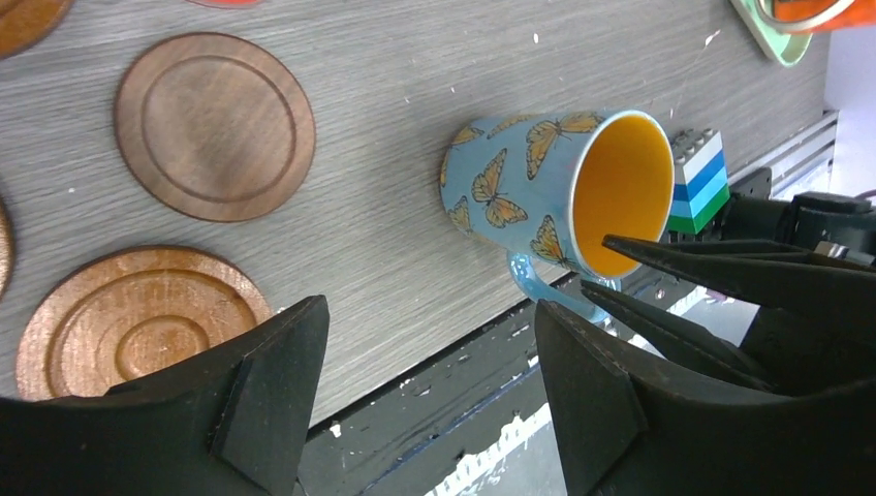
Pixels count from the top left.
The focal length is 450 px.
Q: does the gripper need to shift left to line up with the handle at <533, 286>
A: No
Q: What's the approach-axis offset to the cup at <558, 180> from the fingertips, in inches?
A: 3.0
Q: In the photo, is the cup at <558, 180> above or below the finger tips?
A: Above
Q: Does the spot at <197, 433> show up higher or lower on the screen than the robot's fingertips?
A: Lower
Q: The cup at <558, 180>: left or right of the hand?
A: right
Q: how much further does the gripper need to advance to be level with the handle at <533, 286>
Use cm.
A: 9.2
